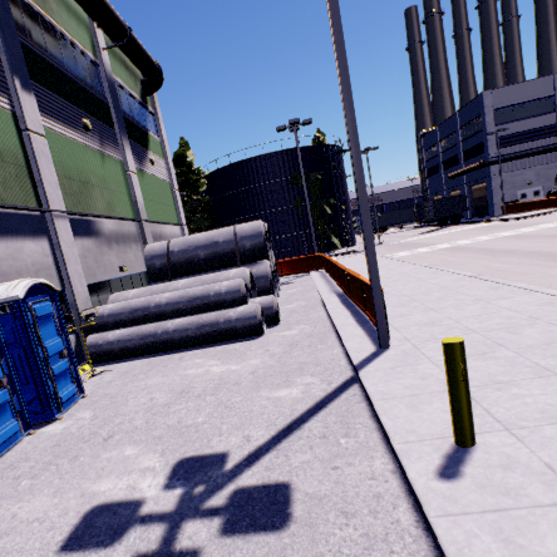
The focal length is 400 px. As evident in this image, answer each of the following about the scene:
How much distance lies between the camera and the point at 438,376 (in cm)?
638

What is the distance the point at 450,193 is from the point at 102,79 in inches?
2411

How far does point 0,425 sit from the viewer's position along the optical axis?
21.6 ft

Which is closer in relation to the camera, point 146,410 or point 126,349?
point 146,410

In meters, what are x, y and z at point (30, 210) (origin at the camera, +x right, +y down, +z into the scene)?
(-7.43, -2.01, 11.65)

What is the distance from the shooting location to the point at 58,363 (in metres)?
8.34

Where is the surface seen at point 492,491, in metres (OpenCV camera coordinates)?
(1.91, 1.93, 3.62)

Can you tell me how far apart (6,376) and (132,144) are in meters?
17.8

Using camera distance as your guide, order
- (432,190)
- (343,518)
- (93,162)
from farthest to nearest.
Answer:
(432,190), (93,162), (343,518)

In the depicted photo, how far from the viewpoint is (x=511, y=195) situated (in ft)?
180

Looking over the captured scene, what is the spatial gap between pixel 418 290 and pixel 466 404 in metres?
9.95

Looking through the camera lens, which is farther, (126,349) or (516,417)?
(126,349)

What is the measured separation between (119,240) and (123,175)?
4.02 meters

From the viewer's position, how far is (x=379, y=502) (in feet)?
12.7

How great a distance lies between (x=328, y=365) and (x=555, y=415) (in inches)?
163

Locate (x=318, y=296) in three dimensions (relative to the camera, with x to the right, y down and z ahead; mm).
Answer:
(1634, 862, 17545)

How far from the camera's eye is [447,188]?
69.5 meters

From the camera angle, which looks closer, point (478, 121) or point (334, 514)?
point (334, 514)

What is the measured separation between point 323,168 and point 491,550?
4768cm

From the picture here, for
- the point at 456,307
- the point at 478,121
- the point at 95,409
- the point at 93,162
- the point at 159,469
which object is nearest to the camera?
the point at 159,469

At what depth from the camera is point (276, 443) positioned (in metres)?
5.38

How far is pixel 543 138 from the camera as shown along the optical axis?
178ft

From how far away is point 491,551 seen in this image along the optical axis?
2.97 meters
